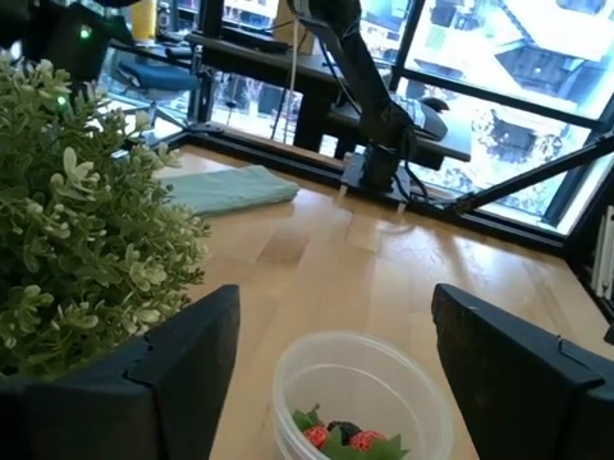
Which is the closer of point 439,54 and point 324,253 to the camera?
point 324,253

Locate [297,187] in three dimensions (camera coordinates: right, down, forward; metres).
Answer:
(-0.016, -0.069, 0.671)

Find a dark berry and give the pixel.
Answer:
[347,428]

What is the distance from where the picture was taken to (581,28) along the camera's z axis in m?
2.92

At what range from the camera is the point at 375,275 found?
529 millimetres

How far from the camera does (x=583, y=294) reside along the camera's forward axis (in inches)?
24.65

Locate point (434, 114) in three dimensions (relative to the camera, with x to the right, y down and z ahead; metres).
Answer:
(0.381, -0.347, 1.250)

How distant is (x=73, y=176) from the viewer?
0.17 metres

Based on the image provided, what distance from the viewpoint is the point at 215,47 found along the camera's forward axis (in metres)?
1.07

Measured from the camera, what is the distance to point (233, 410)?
1.016 ft

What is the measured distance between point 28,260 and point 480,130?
3.47 metres

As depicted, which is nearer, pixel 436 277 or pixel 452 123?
pixel 436 277

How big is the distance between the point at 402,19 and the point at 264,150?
2673 millimetres

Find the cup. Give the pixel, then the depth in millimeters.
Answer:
(360,371), 288 millimeters

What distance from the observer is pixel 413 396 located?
27.0 centimetres

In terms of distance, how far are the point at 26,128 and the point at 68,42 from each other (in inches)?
8.18

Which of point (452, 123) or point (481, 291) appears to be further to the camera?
point (452, 123)

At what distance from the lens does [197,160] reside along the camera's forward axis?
724mm

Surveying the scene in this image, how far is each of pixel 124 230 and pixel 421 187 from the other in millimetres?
673
